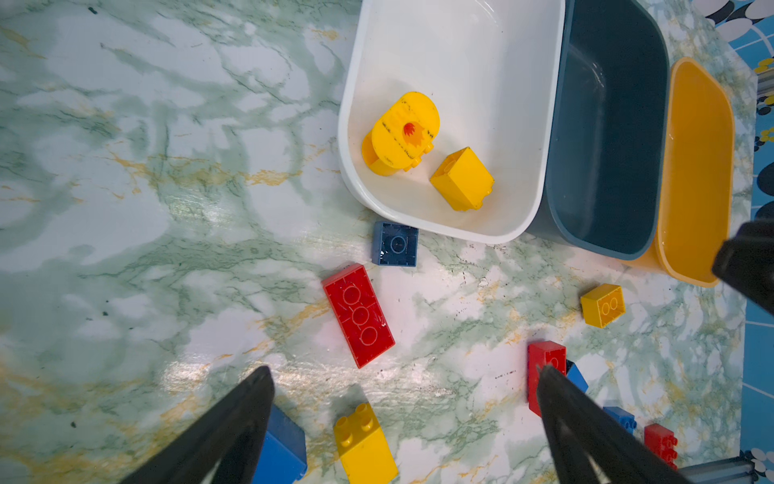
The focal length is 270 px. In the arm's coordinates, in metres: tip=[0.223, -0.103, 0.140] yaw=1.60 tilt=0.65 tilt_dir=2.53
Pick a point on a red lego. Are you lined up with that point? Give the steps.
Red lego: at (348, 288)
Spot straight below the gripper: (335, 307)
Gap right in the image ≈ 0.008 m
Gap up in the image ≈ 0.013 m
Image right, in the arm's axes = (cos(yaw), sin(yaw)) = (cos(1.60), sin(1.60)) = (-0.029, 1.000)
Image up, in the arm's axes = (-sin(yaw), cos(yaw)) = (-1.000, -0.029)
Move = gap right × image right + gap up × image up = 0.008 × (-0.029, 1.000) + 0.013 × (-1.000, -0.029) = (-0.013, 0.008) m
Target = tip + move = (0.223, -0.103) + (-0.013, 0.008) = (0.210, -0.095) m
Length of the move = √((-0.013)² + 0.008²) = 0.015 m
Lined up (within 0.02 m)? 0.015 < 0.02, so yes
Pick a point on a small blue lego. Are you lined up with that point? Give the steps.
Small blue lego: at (396, 239)
Spot straight below the gripper: (335, 307)
Gap right in the image ≈ 0.049 m
Gap up in the image ≈ 0.046 m
Image right, in the arm's axes = (cos(yaw), sin(yaw)) = (cos(1.60), sin(1.60)) = (-0.029, 1.000)
Image up, in the arm's axes = (-sin(yaw), cos(yaw)) = (-1.000, -0.029)
Move = gap right × image right + gap up × image up = 0.049 × (-0.029, 1.000) + 0.046 × (-1.000, -0.029) = (-0.047, 0.048) m
Target = tip + move = (0.223, -0.103) + (-0.047, 0.048) = (0.176, -0.055) m
Length of the move = √((-0.047)² + 0.048²) = 0.067 m
Lined up (within 0.02 m)? 0.067 ≥ 0.02, so no
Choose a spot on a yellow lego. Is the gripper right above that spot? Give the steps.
Yellow lego: at (361, 441)
Spot straight below the gripper: (335, 307)
Gap right in the image ≈ 0.015 m
Gap up in the image ≈ -0.086 m
Image right, in the arm's axes = (cos(yaw), sin(yaw)) = (cos(1.60), sin(1.60)) = (-0.029, 1.000)
Image up, in the arm's axes = (-sin(yaw), cos(yaw)) = (-1.000, -0.029)
Move = gap right × image right + gap up × image up = 0.015 × (-0.029, 1.000) + (-0.086) × (-1.000, -0.029) = (0.086, 0.017) m
Target = tip + move = (0.223, -0.103) + (0.086, 0.017) = (0.309, -0.086) m
Length of the move = √(0.086² + 0.017²) = 0.088 m
Lined up (within 0.02 m)? 0.088 ≥ 0.02, so no
